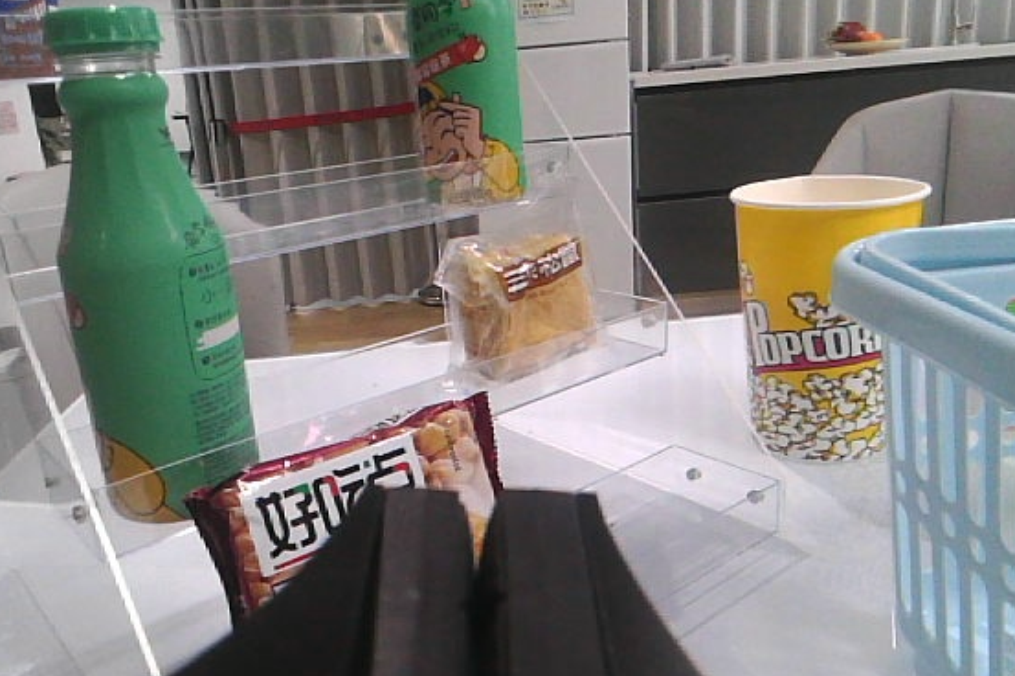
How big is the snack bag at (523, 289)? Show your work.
Physical size ~ 8.3 cm
Edge pixels: (448, 306), (590, 275)
Apparent size = sqrt((590 - 448)**2 + (306 - 275)**2) = 145 px
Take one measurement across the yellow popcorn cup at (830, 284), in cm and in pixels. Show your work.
Physical size ~ 19.6 cm
Edge pixels: (830, 177), (830, 460)
Apparent size = 460 - 177 = 283 px
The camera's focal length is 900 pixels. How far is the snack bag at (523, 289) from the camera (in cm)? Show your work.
Depth = focal length * physical size / apparent size = 900 * 8.3 / 145 = 51.5 cm
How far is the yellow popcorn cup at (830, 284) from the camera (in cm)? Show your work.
Depth = focal length * physical size / apparent size = 900 * 19.6 / 283 = 62.3 cm
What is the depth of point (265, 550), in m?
0.35
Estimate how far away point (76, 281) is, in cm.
35.4
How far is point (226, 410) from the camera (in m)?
0.38
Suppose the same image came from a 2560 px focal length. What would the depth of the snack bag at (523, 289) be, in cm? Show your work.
Depth = focal length * physical size / apparent size = 2560 * 8.3 / 145 = 146.5 cm
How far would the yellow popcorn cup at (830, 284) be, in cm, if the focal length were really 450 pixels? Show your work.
Depth = focal length * physical size / apparent size = 450 * 19.6 / 283 = 31.2 cm
